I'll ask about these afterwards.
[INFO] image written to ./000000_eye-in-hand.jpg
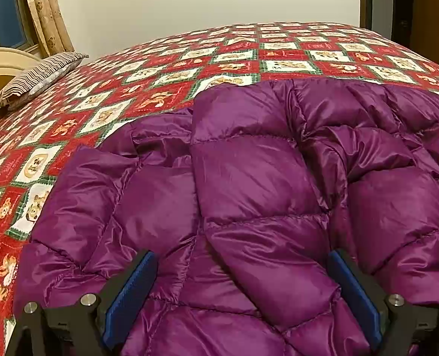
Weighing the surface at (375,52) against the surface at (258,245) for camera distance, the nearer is the surface at (258,245).
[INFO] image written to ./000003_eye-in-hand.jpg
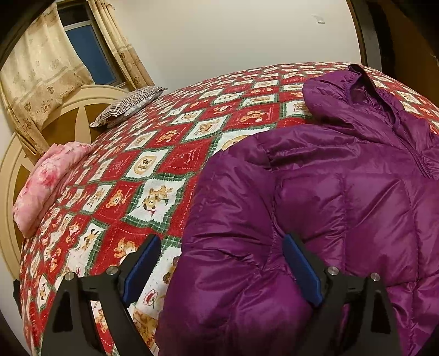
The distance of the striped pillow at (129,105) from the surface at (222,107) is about 91.9 cm.
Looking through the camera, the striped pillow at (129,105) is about 93.9 cm away.
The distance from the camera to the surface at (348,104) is 17.7 cm.
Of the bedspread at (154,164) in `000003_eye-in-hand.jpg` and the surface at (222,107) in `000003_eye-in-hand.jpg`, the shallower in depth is the bedspread at (154,164) in `000003_eye-in-hand.jpg`.
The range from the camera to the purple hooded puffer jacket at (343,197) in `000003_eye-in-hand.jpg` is 10.4 cm.
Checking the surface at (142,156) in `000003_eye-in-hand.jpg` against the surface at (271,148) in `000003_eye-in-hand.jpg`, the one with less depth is the surface at (271,148) in `000003_eye-in-hand.jpg`.
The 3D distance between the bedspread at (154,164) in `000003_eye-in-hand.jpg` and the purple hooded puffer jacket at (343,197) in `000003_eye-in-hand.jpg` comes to 28.4 cm.
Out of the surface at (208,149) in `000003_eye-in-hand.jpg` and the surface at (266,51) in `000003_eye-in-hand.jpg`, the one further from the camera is the surface at (266,51) in `000003_eye-in-hand.jpg`.
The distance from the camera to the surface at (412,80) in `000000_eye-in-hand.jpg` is 27.7 cm.
